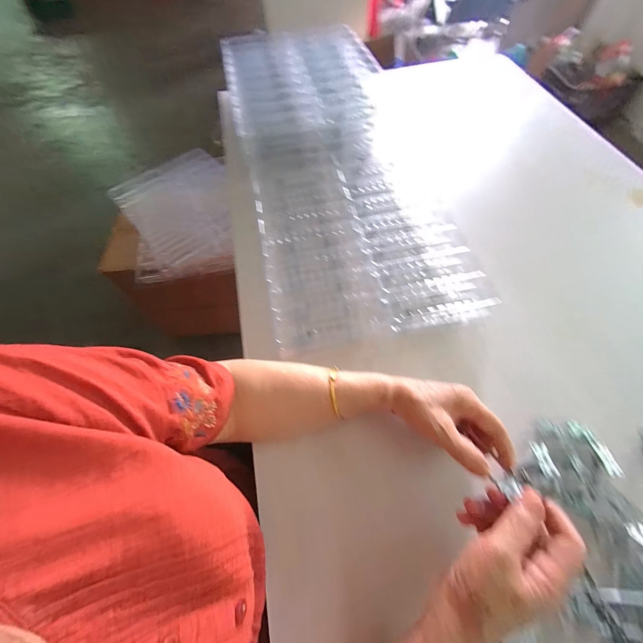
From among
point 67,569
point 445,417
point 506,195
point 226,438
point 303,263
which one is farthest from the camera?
point 506,195

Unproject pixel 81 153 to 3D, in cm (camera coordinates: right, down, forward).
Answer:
(-164.6, -115.5, 195.5)

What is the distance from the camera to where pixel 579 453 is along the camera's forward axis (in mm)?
365

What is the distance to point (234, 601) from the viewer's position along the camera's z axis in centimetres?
23.2

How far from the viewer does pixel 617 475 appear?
0.344 m

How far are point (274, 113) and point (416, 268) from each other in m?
0.453

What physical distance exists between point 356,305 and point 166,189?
2.813 ft

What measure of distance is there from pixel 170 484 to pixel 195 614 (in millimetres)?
94

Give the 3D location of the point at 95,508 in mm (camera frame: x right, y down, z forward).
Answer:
(-140, 116, 176)

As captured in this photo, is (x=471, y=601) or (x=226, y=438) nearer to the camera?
(x=471, y=601)

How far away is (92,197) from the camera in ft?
5.208

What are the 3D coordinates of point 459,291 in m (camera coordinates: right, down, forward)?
(0.219, -0.048, 0.454)

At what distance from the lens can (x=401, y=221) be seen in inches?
20.60

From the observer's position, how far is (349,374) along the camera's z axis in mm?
375

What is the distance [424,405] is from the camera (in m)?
0.324

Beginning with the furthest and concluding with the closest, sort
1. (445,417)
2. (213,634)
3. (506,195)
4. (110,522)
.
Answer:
(506,195) > (445,417) > (213,634) > (110,522)

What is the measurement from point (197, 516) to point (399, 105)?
2.816 feet

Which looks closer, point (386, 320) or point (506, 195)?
point (386, 320)

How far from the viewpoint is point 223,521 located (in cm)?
24.4

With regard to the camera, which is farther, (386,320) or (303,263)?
(303,263)

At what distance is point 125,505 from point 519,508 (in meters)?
0.328

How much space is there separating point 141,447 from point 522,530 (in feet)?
1.068

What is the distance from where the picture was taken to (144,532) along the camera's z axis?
194 millimetres
